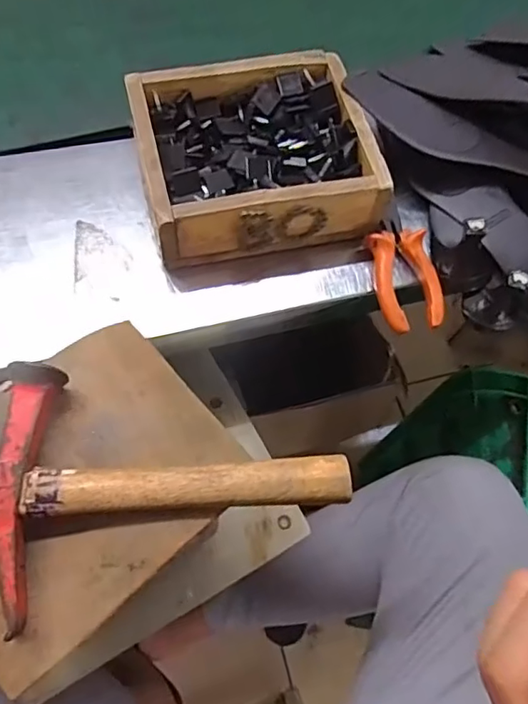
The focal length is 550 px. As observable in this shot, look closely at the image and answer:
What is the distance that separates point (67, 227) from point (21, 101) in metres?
0.188

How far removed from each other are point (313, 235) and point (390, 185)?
7.0 cm

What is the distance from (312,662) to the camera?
1023 millimetres

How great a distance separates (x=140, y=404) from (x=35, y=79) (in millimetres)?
387

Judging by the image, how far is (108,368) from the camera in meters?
0.366

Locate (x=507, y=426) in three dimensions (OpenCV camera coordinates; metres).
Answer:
(0.283, 0.087, 0.644)

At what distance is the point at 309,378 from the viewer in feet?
3.921

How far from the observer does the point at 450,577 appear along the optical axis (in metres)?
0.487

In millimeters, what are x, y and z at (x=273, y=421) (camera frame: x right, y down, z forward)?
(16, 119, 950)

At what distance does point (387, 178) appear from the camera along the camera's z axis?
1.374ft

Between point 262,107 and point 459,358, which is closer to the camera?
point 262,107

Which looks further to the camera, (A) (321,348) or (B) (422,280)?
(A) (321,348)

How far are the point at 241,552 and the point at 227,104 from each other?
1.241 ft

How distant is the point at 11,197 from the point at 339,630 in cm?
94.7

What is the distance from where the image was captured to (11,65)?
1.823ft

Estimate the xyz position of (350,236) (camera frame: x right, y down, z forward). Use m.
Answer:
(0.071, -0.094, 0.455)

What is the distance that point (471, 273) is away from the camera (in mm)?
455

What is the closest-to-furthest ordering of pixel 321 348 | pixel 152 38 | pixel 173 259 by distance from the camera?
pixel 173 259 < pixel 152 38 < pixel 321 348

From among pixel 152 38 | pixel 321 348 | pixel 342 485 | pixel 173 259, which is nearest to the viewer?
pixel 342 485

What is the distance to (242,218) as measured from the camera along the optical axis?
15.82 inches

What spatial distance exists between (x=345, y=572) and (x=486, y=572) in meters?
0.165

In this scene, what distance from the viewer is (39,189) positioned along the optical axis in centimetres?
45.7

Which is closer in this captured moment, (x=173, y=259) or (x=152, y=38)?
(x=173, y=259)
